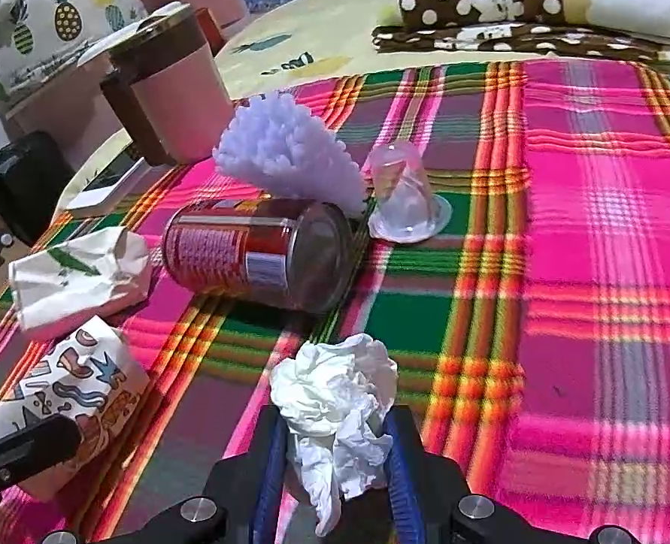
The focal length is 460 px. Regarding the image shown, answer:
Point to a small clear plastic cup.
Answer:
(404, 191)

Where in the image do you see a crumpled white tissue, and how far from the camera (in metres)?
[340, 418], 0.104 metres

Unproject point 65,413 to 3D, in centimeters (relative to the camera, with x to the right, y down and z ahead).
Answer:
(-11.1, 5.7, 16.2)

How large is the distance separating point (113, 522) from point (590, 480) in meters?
0.19

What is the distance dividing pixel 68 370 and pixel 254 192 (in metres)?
0.19

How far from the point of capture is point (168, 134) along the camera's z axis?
0.37 metres

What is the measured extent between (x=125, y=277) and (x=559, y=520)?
24.8cm

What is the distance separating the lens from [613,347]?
0.15 m

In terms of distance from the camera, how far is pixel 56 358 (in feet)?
0.56

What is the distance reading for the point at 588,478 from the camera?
0.404ft

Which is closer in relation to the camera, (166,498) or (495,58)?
(166,498)

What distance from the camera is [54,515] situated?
17.0 centimetres

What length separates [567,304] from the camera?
0.17 metres

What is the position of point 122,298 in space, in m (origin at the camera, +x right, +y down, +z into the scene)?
(-0.126, 0.014, 0.255)

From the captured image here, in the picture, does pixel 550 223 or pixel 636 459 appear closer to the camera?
pixel 636 459

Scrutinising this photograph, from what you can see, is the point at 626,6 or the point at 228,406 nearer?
the point at 228,406

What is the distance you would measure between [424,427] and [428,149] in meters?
0.20

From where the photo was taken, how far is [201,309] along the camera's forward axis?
24.7 centimetres

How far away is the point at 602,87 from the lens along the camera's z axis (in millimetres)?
298
